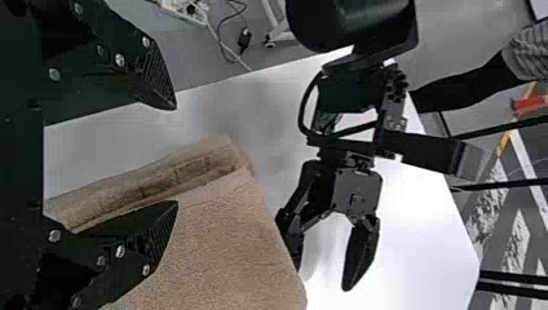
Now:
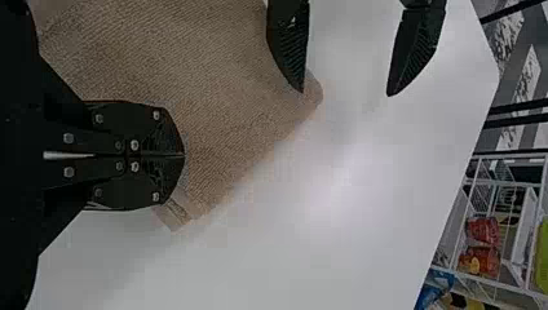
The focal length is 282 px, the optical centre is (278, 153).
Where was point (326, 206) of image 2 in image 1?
out of view
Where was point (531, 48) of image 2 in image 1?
[519, 212]
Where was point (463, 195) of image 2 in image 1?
out of view
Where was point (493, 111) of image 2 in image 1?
[482, 275]
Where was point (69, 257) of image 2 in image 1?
out of view
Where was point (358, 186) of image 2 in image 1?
out of view
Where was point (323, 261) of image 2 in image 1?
out of view
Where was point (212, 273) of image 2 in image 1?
out of view
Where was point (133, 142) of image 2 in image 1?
out of view
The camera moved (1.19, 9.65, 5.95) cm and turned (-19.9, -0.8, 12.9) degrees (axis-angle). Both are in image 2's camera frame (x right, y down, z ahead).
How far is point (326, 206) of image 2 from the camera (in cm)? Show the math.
Match in image 1: out of view, so can't triangulate
Depth by eye ≈ 32.0 cm
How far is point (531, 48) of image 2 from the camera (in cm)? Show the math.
Match in image 1: (519, 212)
Lens distortion: small
Without the rotation = (519, 212) rotated by (19.9, 0.8, -12.9) degrees = (527, 56)
Parallax in y = 56 - 48 = 8 px, too small to triangulate
Depth by eye ≈ 344.1 cm
